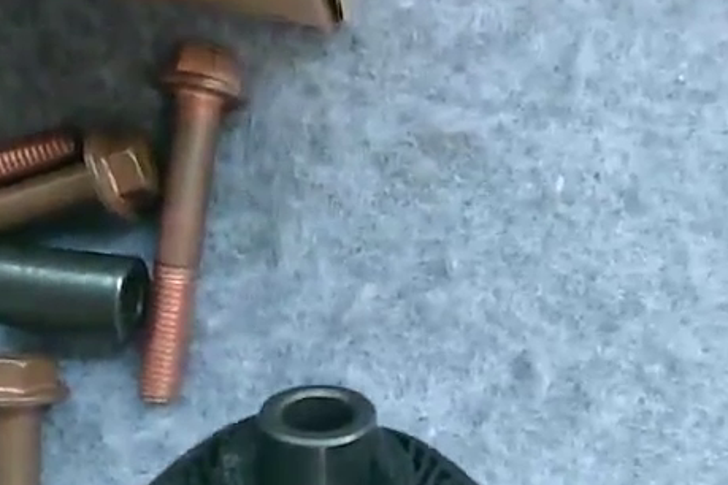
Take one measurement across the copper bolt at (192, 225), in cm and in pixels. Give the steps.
Real size ≈ 7.1 cm
Edges: (181, 383), (206, 43)
Size in pixels = √((206 − 181)² + (383 − 43)²) = 341 px
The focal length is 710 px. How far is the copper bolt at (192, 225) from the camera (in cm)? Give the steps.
Depth = focal length × real size / size in pixels = 710 × 7.1 / 341 = 14.8 cm
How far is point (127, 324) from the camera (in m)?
0.147
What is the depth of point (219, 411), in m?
0.161
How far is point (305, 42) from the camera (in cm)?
15.6
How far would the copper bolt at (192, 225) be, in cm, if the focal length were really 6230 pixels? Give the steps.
Depth = focal length × real size / size in pixels = 6230 × 7.1 / 341 = 129.7 cm
